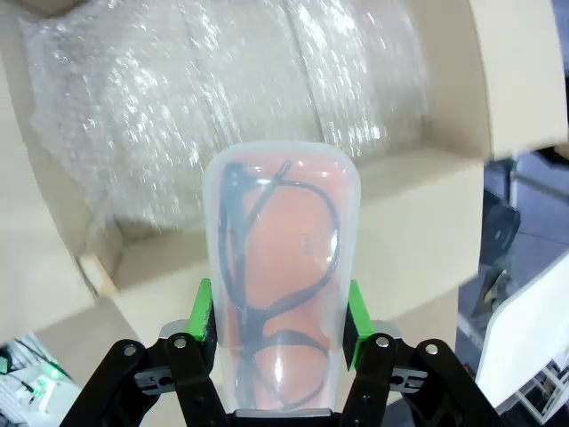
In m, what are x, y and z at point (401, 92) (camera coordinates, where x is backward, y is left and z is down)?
(-0.300, -0.120, -0.131)

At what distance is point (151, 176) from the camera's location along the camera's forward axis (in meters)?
0.278

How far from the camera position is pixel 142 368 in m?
0.088

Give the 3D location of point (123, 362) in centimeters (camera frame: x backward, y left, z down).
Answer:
(-8.5, 5.1, 4.5)

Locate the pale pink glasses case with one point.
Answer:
(280, 259)

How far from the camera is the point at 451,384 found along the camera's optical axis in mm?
78

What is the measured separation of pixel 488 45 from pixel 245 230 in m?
0.260

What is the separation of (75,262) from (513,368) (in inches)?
40.44

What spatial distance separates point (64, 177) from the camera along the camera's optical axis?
0.200 metres

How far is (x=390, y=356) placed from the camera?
93 millimetres

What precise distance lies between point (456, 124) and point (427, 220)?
108 mm

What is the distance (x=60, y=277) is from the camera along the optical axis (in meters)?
0.187

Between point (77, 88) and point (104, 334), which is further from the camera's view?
point (104, 334)

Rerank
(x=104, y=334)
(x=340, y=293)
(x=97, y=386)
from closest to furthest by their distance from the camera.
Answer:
(x=97, y=386), (x=340, y=293), (x=104, y=334)

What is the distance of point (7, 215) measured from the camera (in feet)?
0.525

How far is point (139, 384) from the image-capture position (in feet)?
0.284

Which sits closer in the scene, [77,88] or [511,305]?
[77,88]

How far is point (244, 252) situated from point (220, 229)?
1.2 centimetres
